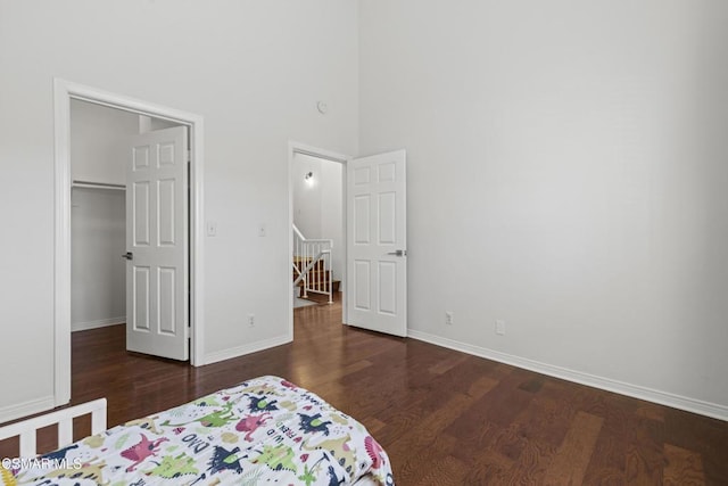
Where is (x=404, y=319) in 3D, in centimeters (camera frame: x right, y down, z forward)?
(44, 84, 390)

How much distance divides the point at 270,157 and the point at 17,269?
2093mm

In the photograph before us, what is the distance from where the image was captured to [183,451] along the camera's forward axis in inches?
39.2

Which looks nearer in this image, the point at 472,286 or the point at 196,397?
the point at 196,397

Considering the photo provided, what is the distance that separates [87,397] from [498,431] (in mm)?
2763

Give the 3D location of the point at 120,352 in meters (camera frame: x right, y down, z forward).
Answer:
(-2.38, 1.06, 3.45)

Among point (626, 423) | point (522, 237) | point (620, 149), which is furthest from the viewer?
point (522, 237)

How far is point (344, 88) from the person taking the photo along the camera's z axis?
429 centimetres

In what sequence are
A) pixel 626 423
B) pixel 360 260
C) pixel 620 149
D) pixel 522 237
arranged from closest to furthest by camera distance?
pixel 626 423 < pixel 620 149 < pixel 522 237 < pixel 360 260

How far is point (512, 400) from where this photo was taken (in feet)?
8.13

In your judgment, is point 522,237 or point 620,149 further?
point 522,237

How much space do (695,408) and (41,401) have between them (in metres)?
4.32

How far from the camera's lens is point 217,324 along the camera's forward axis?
3.23m

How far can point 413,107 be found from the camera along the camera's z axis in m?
3.89

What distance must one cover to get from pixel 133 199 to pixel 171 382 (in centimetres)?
179

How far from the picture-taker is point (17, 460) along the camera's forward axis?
3.15 ft

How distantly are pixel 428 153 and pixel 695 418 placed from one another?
116 inches

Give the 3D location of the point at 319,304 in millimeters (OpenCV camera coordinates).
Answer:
(-744, 1016, 5855)

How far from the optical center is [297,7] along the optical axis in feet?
12.5

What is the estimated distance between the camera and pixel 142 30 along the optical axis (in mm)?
2793

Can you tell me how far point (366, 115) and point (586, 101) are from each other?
2.38 m

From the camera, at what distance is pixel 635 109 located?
2.54m

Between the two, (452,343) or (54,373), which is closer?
(54,373)
